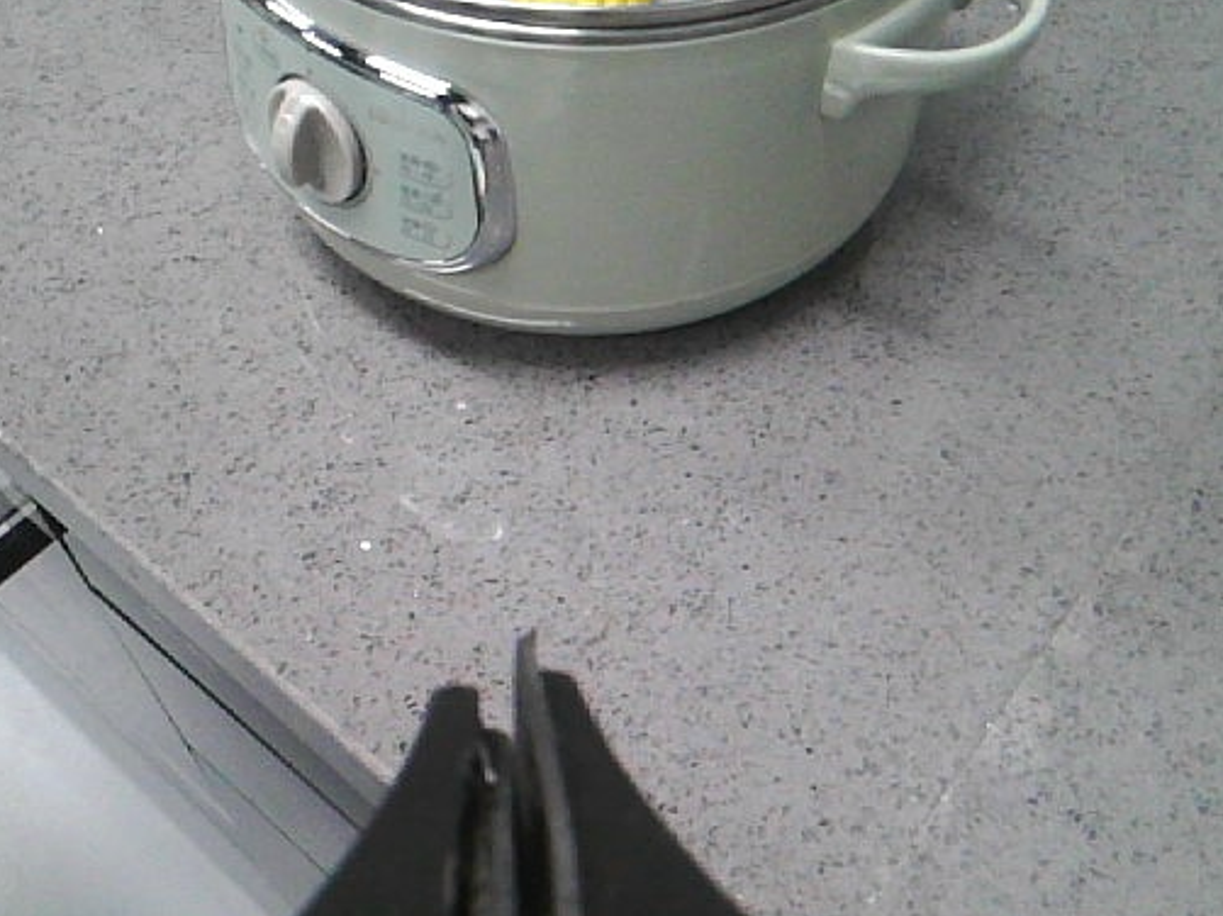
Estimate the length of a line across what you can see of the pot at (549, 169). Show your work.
True span ≈ 21.8 cm
Opposite edges: (239, 112), (917, 112)
Span in pixels = 917 − 239 = 678 px
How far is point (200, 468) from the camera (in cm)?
40.0
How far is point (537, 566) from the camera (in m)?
0.374
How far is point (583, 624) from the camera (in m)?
0.362
